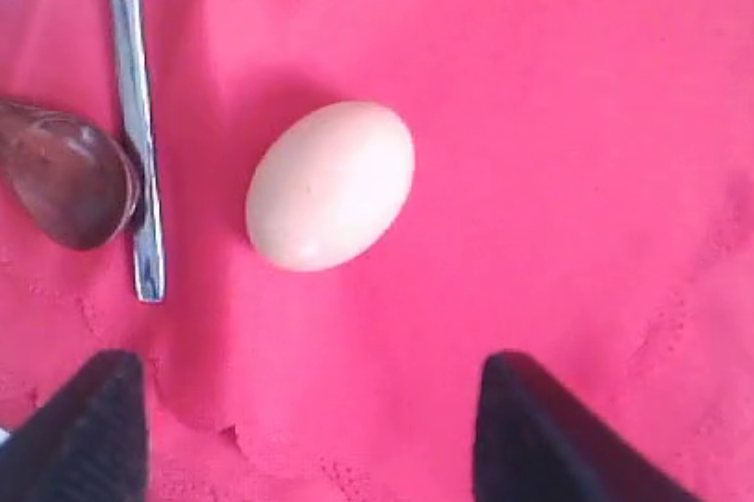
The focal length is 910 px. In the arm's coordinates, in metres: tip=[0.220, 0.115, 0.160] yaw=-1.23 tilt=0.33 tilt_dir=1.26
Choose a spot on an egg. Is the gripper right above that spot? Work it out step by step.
Egg: at (330, 189)
Going straight down, the gripper lands at: (449, 193)
Error right in the image ≈ -0.030 m
Error up in the image ≈ 0.005 m
Image right, in the arm's axes = (cos(yaw), sin(yaw)) = (cos(-1.23), sin(-1.23)) = (0.334, -0.942)
Image up, in the arm's axes = (-sin(yaw), cos(yaw)) = (0.942, 0.334)
Move = error right · image right + error up · image up = -0.030 · (0.334, -0.942) + 0.005 · (0.942, 0.334) = (-0.005, 0.030) m
New position = tip + move = (0.220, 0.115) + (-0.005, 0.030) = (0.215, 0.145) m
Length of the move = √((-0.005)² + 0.030²) = 0.030 m
Lined up (within 0.02 m)? 0.030 ≥ 0.02, so no
